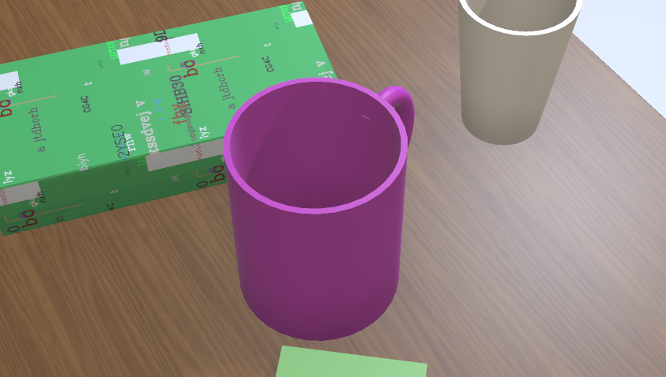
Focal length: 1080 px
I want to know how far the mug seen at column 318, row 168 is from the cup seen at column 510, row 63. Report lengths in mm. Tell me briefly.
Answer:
Close to 115mm.
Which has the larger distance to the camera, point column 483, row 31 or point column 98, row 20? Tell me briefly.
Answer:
Point column 98, row 20 is the farther one.
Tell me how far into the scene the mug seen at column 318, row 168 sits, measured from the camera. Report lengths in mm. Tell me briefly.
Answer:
It's roughly 565mm from the lens.
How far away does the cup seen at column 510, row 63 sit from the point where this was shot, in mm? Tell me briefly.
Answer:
The cup seen at column 510, row 63 sits about 568mm away.
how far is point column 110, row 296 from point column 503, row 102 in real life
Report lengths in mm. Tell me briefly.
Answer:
approx 235mm
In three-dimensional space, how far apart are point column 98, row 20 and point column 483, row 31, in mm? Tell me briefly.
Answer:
My estimate is 270mm.
